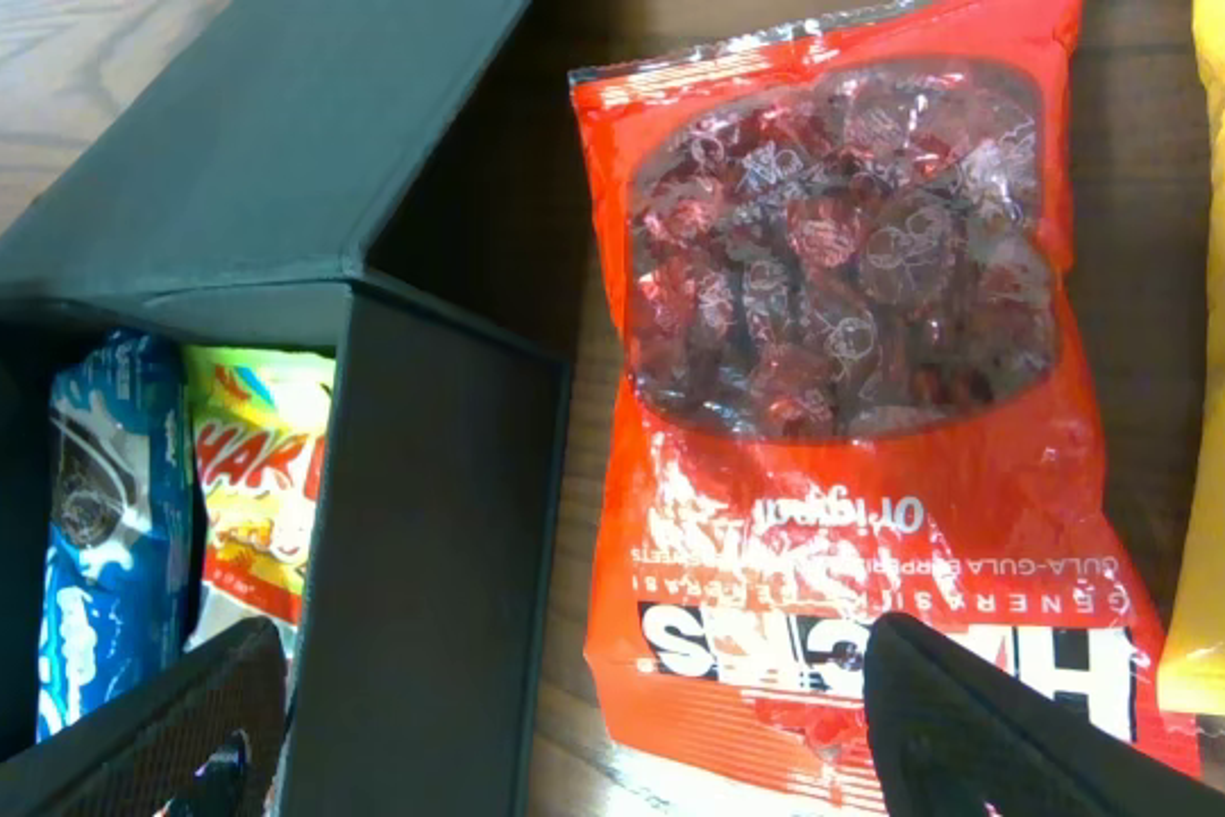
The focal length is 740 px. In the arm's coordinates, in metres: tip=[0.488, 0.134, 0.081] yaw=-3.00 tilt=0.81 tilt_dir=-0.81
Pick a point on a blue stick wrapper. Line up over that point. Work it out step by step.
Blue stick wrapper: pixel (119, 554)
Where the gripper would land: (732, 632)
Error right in the picture ≈ -0.196 m
Error up in the picture ≈ 0.015 m
Picture right, in the arm's axes = (cos(yaw), sin(yaw)) = (cos(-3.00), sin(-3.00)) = (-0.990, -0.141)
Picture up, in the arm's axes = (-sin(yaw), cos(yaw)) = (0.141, -0.990)
Move = error right × picture right + error up × picture up = -0.196 × (-0.990, -0.141) + 0.015 × (0.141, -0.990) = (0.196, 0.013) m
Goal = tip + move = (0.488, 0.134) + (0.196, 0.013) = (0.684, 0.147) m
Length of the move = √(0.196² + 0.013²) = 0.196 m
Lined up to begin with (within 0.02 m)? 0.196 ≥ 0.02, so no
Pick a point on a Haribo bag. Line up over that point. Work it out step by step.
Haribo bag: pixel (854, 477)
Where the gripper would land: (732, 632)
Error right in the picture ≈ 0.026 m
Error up in the picture ≈ 0.030 m
Picture right, in the arm's axes = (cos(yaw), sin(yaw)) = (cos(-3.00), sin(-3.00)) = (-0.990, -0.141)
Picture up, in the arm's axes = (-sin(yaw), cos(yaw)) = (0.141, -0.990)
Move = error right × picture right + error up × picture up = 0.026 × (-0.990, -0.141) + 0.030 × (0.141, -0.990) = (-0.022, -0.033) m
Goal = tip + move = (0.488, 0.134) + (-0.022, -0.033) = (0.466, 0.101) m
Length of the move = √((-0.022)² + (-0.033)²) = 0.040 m
Lined up to begin with (within 0.02 m)? 0.040 ≥ 0.02, so no
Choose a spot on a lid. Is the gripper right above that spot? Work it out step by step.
Lid: pixel (243, 178)
Where the gripper would land: (732, 632)
Error right in the picture ≈ -0.113 m
Error up in the picture ≈ 0.112 m
Picture right, in the arm's axes = (cos(yaw), sin(yaw)) = (cos(-3.00), sin(-3.00)) = (-0.990, -0.141)
Picture up, in the arm's axes = (-sin(yaw), cos(yaw)) = (0.141, -0.990)
Move = error right × picture right + error up × picture up = -0.113 × (-0.990, -0.141) + 0.112 × (0.141, -0.990) = (0.128, -0.095) m
Goal = tip + move = (0.488, 0.134) + (0.128, -0.095) = (0.616, 0.039) m
Length of the move = √(0.128² + (-0.095)²) = 0.159 m
Lined up (within 0.02 m)? 0.159 ≥ 0.02, so no
